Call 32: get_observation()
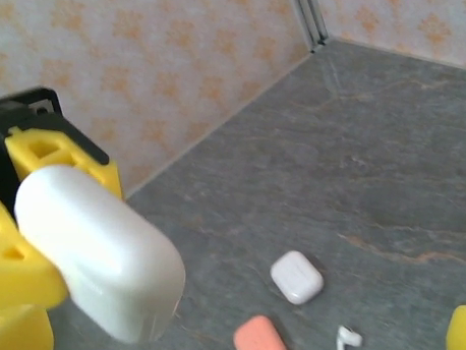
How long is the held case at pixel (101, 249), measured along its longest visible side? about 59 millimetres
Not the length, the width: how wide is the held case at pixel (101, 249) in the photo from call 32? about 30 millimetres
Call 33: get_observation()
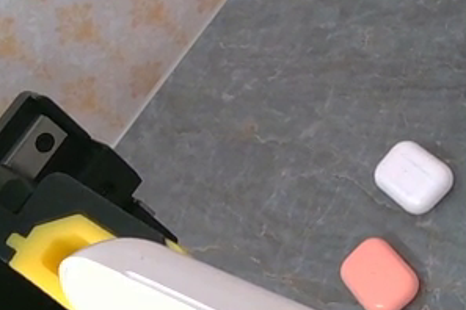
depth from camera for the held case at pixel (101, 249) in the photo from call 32 about 108 millimetres
